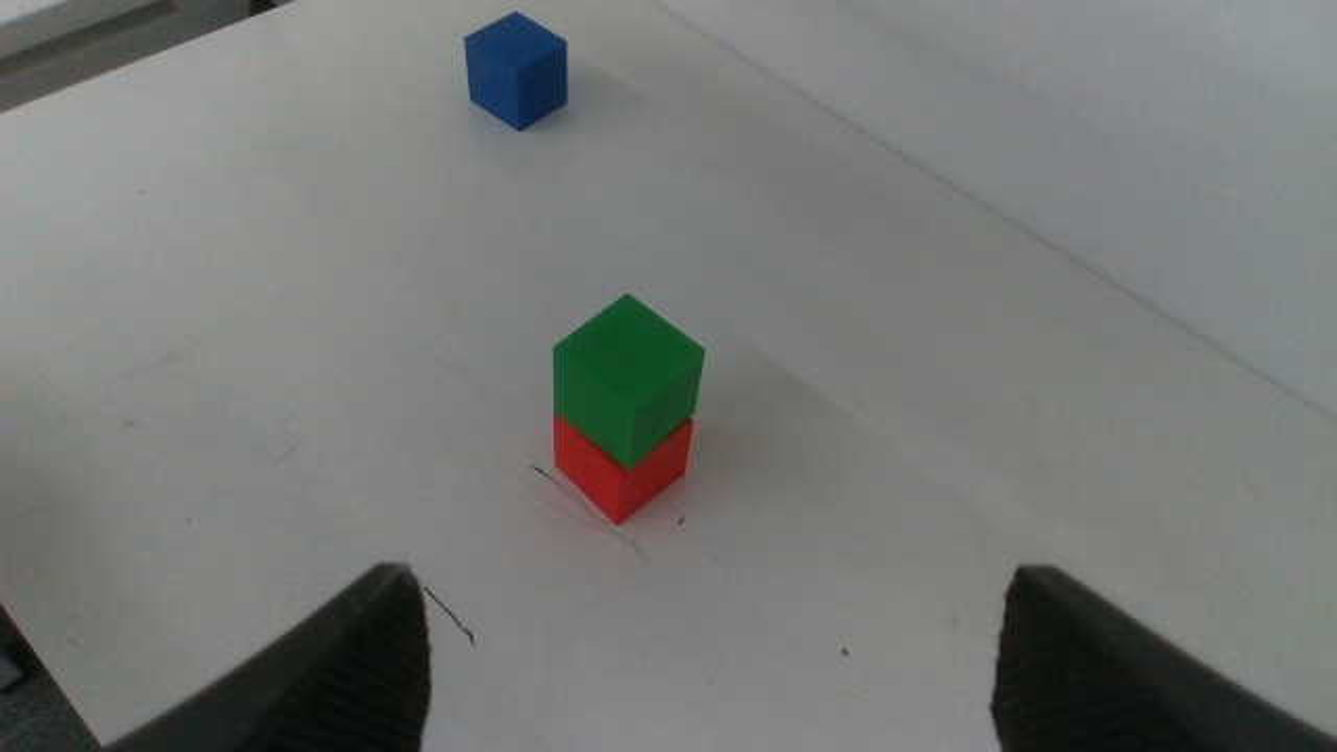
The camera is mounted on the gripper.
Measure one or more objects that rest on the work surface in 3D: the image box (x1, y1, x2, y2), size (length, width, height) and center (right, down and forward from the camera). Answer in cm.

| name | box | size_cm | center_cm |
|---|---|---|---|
| red cube | [554, 414, 694, 524] | [6.8, 3.5, 4.4] | [-2.5, 5.1, 47.7] |

